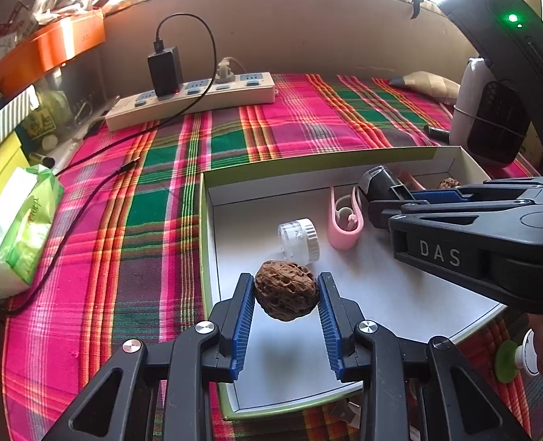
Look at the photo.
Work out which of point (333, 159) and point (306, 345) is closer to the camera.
point (306, 345)

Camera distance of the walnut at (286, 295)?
around 4.1 in

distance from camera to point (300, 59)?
around 17.0 in

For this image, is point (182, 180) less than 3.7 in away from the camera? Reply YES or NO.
NO

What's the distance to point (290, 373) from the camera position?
around 4.4 in

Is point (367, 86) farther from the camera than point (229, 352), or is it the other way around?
point (367, 86)

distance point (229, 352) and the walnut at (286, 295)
around 1.5 in

